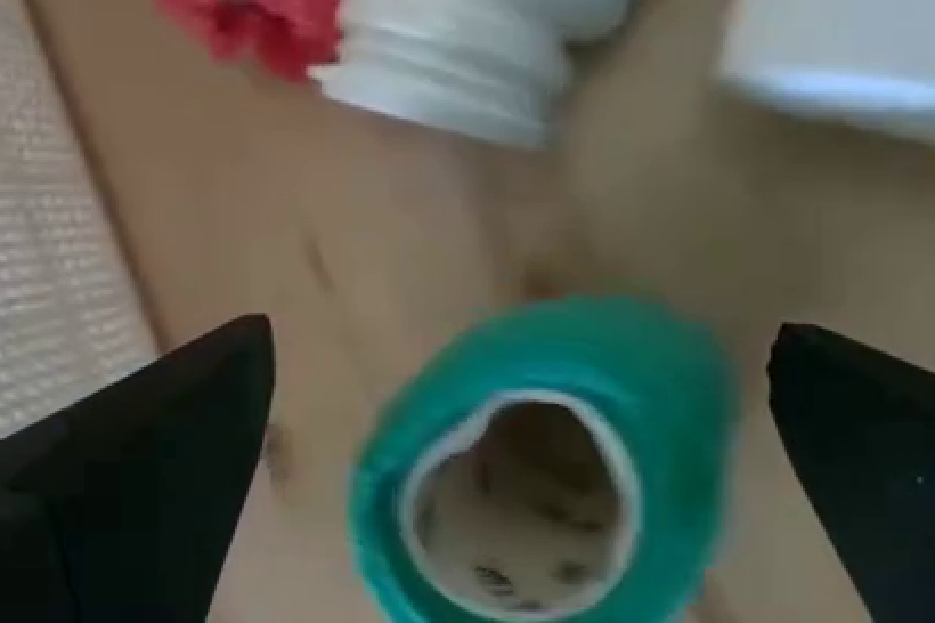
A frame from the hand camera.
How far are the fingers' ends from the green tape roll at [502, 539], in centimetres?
It's 2.8 cm.
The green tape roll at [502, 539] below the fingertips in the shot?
Yes.
